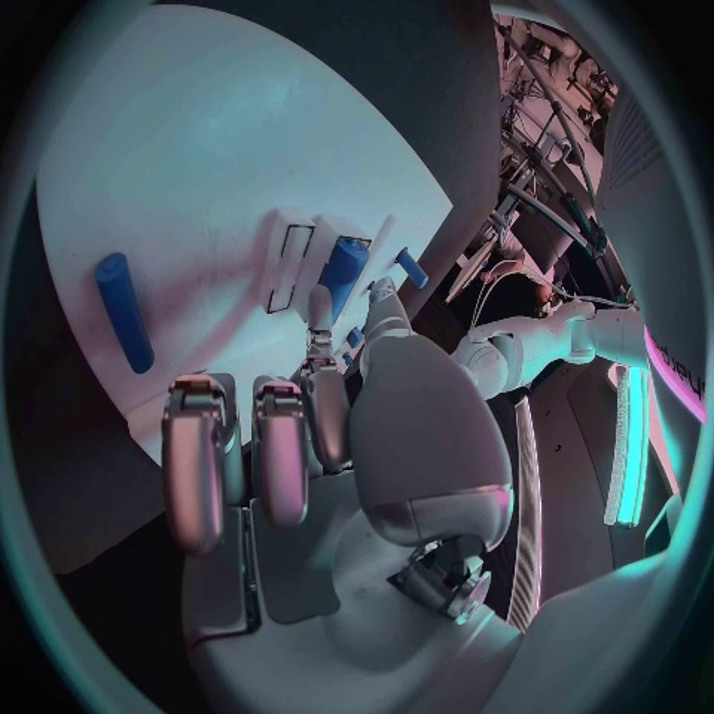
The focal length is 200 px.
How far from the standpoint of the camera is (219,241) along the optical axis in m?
0.08

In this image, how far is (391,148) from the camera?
0.11 meters

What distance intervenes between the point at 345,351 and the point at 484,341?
0.809 ft

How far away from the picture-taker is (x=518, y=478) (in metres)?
1.58

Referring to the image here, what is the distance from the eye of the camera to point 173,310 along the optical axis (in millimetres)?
82

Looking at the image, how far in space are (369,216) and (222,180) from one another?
0.12 metres

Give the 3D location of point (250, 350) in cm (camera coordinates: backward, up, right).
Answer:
(-16.1, 0.4, -8.7)

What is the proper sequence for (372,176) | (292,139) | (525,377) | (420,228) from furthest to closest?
1. (525,377)
2. (420,228)
3. (372,176)
4. (292,139)

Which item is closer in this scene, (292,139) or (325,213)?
(292,139)

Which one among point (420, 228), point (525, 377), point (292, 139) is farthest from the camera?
point (525, 377)

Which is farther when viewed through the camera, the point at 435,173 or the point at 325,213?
the point at 435,173

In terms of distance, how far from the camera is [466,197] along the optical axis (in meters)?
0.27

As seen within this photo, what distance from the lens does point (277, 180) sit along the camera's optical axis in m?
0.08

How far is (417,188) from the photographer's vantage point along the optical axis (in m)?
0.17

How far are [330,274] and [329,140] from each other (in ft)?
0.22

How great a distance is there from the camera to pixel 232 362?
0.15m

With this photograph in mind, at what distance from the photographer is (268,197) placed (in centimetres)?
8.5

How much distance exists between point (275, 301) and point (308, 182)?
0.07 m

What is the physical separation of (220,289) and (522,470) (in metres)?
2.69

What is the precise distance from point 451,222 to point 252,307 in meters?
0.35

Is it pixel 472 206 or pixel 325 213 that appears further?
pixel 472 206

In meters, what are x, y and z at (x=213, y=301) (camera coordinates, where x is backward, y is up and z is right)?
(-0.101, 0.026, -0.082)

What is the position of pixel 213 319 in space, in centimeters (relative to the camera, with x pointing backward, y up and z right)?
(-10.9, 1.9, -8.8)
